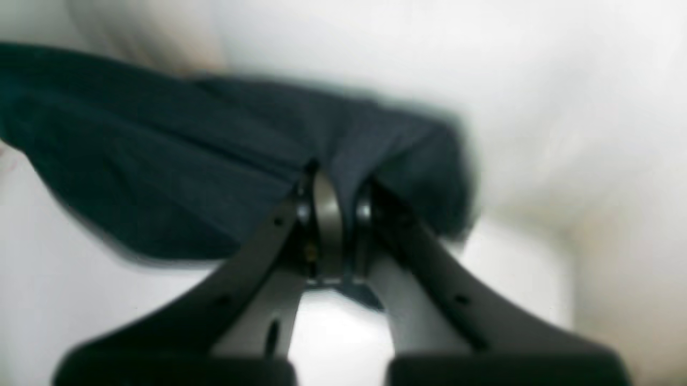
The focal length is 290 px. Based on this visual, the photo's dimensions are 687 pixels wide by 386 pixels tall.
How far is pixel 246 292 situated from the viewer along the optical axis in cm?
5.9

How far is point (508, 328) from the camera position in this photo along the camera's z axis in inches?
2.01

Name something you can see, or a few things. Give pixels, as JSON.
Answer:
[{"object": "T-shirt", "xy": [161, 161]}]

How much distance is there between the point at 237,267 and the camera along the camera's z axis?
2.65 inches

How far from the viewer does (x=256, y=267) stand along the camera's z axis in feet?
0.221
